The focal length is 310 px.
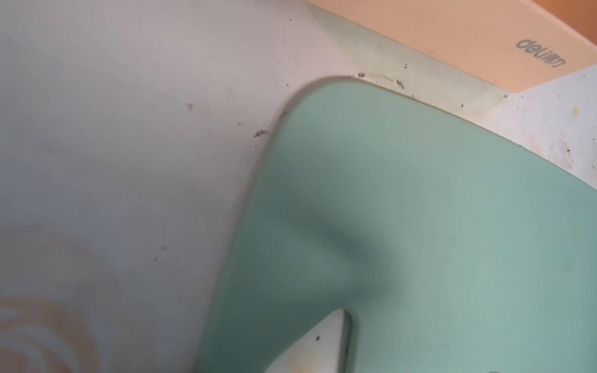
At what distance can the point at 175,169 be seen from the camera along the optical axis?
0.333 feet

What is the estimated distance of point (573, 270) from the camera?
17.6 cm

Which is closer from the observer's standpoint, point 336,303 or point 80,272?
point 80,272

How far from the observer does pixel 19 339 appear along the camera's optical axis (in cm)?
8.7

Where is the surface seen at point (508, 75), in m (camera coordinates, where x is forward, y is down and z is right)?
(0.141, -0.051, 0.103)

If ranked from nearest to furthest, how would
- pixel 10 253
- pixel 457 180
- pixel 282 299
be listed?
pixel 10 253 → pixel 282 299 → pixel 457 180

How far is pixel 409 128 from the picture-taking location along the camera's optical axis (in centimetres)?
13.5

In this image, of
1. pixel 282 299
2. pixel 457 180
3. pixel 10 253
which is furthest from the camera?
pixel 457 180

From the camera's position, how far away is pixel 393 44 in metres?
0.14

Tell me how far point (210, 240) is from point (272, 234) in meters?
0.02

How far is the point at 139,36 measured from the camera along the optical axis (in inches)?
3.94

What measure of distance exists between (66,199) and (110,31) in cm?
4.6

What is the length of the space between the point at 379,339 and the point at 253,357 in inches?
2.01

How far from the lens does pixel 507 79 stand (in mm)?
145

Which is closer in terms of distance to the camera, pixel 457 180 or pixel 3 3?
pixel 3 3

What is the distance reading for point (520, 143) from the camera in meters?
0.17

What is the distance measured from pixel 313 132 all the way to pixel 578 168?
7.93 inches

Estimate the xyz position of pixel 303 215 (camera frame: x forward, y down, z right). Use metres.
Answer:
(0.115, 0.010, 0.003)

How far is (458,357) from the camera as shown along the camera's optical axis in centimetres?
13.6

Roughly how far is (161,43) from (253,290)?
78 mm

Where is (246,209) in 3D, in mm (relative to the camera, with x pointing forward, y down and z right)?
(108, 8, -17)

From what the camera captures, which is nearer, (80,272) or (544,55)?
(80,272)

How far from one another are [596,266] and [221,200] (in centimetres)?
24.9
